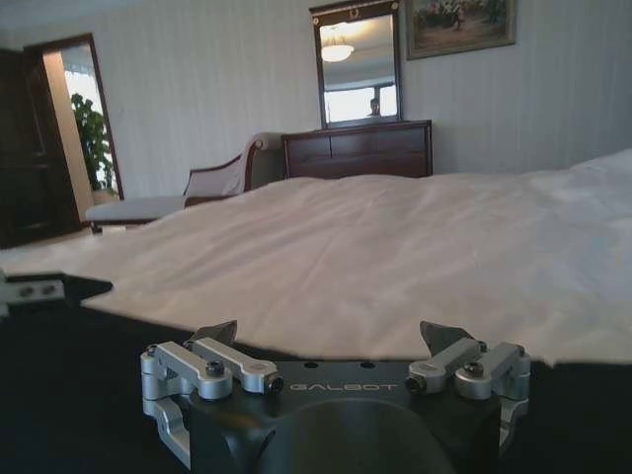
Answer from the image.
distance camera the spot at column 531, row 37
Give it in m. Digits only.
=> 2.868
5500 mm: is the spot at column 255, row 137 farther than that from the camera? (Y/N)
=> N
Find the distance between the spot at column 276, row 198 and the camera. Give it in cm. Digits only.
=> 120.0
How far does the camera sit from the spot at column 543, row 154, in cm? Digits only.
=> 303.3
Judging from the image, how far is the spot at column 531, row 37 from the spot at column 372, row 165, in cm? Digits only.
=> 151.8
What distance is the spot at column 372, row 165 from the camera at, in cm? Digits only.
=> 295.1
